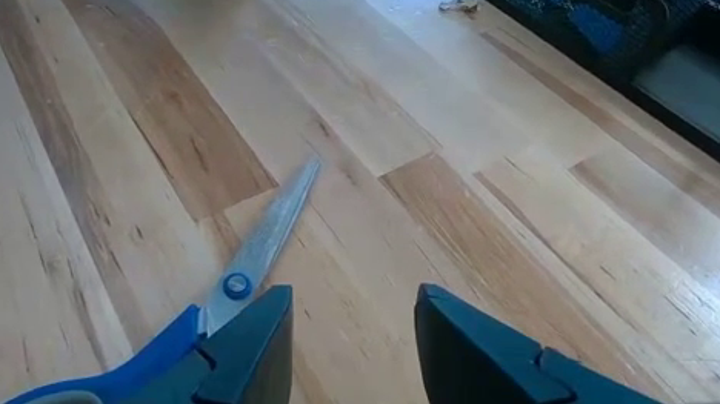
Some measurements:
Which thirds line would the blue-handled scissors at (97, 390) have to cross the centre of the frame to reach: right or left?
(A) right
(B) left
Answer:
A
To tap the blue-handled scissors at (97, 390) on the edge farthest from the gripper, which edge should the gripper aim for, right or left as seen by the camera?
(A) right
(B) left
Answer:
B
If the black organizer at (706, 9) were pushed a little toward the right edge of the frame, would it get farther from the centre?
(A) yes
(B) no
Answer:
A
